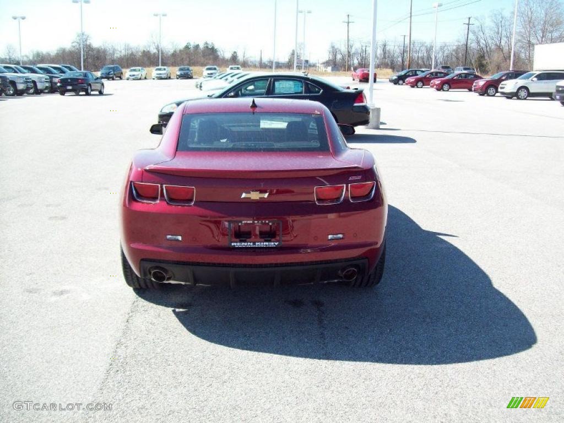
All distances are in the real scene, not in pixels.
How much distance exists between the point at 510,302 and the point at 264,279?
2004 mm

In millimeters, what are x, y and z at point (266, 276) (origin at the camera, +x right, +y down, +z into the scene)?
(-104, 427, 3939)

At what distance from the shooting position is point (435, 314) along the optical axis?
4344mm

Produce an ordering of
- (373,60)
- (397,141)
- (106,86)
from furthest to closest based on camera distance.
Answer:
1. (106,86)
2. (373,60)
3. (397,141)

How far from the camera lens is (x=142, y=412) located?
3037 mm

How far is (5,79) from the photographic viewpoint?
31.1 metres

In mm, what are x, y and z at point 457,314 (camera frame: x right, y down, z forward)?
(1276, 751, 4340)

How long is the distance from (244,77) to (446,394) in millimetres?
12257

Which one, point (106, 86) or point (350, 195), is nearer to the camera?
point (350, 195)

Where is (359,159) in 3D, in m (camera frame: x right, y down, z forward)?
(0.57, -0.38, 4.40)

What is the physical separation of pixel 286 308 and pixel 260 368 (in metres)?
0.97

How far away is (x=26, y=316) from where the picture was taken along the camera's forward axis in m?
4.21

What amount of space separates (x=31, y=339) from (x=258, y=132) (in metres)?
2.23

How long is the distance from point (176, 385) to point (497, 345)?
2.04 m

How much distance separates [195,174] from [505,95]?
36726 mm

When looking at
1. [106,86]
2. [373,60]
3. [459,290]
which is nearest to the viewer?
[459,290]

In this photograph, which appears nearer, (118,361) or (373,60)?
(118,361)

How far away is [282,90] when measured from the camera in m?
14.4

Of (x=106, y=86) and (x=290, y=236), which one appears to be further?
(x=106, y=86)

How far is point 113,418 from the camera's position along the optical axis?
297 cm

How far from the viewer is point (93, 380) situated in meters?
3.35

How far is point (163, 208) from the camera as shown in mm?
3924

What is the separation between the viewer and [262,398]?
10.5 ft
